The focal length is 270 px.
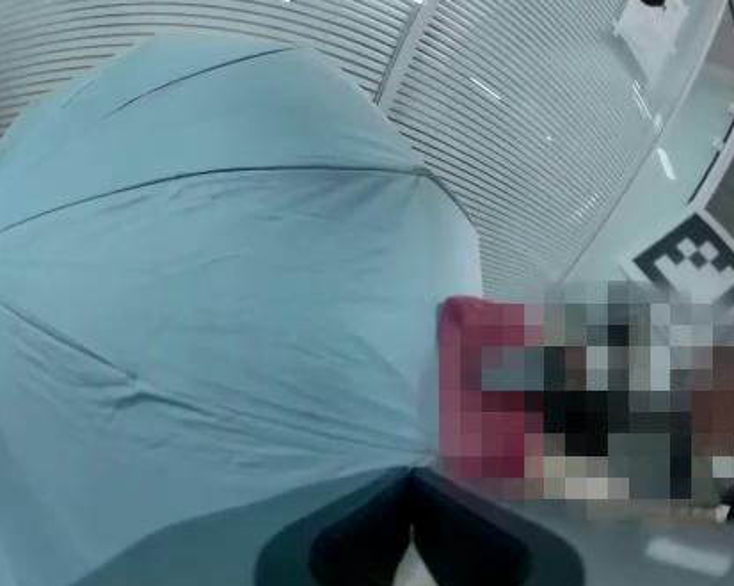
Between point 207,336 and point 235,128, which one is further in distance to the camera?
point 235,128

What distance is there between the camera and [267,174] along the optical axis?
17.0 cm

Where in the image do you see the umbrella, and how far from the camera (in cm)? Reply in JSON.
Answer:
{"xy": [183, 290], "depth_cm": 12.6}

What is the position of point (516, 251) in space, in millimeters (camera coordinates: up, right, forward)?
(185, 601, 997)

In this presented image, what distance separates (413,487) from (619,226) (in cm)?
158.0

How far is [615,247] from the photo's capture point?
1.077m

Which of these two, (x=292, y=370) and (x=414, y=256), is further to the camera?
(x=414, y=256)

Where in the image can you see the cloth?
(471, 389)

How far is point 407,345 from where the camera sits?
17.8cm

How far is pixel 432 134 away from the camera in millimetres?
670

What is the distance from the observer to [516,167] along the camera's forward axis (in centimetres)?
76.9

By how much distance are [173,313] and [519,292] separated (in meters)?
1.325

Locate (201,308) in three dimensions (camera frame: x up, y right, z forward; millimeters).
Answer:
(-6, -84, 126)

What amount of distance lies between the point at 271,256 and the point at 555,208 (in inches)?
44.29

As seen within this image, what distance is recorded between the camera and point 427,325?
0.193m

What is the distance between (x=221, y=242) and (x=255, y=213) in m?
0.027

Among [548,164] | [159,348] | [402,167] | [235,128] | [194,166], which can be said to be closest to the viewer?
[159,348]

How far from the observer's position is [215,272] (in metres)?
0.136

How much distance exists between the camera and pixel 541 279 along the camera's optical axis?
1.138 metres
